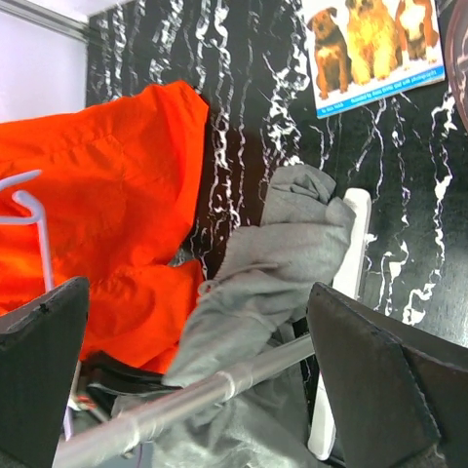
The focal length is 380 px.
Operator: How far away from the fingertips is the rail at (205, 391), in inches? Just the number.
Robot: 7.7
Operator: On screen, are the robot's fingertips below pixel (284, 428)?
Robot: no
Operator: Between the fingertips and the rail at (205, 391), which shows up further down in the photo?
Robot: the rail at (205, 391)
